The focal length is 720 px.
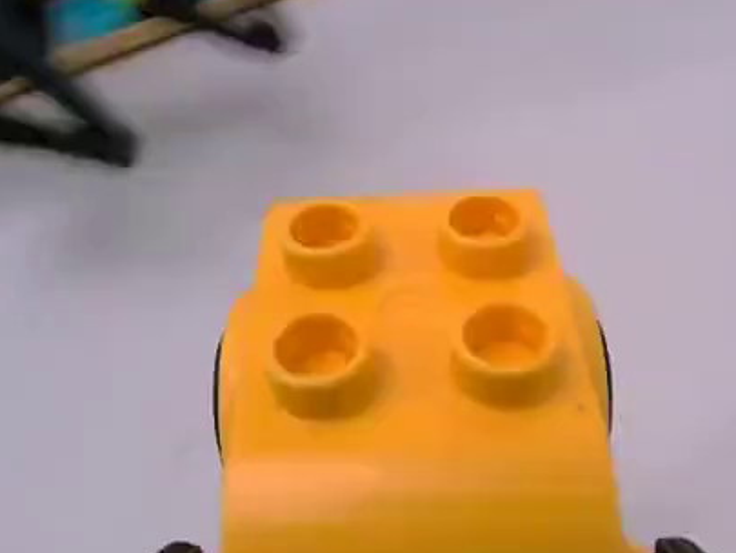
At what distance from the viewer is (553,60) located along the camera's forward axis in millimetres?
367

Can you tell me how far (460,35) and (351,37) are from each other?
6.8cm

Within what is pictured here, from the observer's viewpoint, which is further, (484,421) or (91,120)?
(91,120)

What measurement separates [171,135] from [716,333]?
0.292 m

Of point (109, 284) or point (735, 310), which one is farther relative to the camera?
point (109, 284)

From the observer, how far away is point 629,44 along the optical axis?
363 millimetres

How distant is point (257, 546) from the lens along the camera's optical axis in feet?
0.186

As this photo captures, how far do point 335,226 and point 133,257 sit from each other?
25.7 cm

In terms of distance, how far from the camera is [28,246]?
0.346m

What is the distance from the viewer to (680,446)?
19.3cm

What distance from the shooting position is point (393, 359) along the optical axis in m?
0.067

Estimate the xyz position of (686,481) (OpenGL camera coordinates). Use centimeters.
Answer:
(8.7, -5.6, -18.5)

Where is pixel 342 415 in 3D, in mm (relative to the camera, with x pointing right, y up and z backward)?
(-2, -12, -63)

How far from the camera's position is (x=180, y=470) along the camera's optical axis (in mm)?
230

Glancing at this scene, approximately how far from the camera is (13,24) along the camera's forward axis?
0.241 metres

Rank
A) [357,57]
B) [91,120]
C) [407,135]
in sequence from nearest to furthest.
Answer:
[91,120], [407,135], [357,57]

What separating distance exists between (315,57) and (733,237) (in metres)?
0.265

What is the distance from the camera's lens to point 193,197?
1.134 feet

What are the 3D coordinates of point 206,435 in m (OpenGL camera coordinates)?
(-0.053, -0.053, -0.238)

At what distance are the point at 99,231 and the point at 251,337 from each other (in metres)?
0.296

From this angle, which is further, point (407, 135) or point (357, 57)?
point (357, 57)

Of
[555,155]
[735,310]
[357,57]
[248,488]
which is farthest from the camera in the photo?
[357,57]
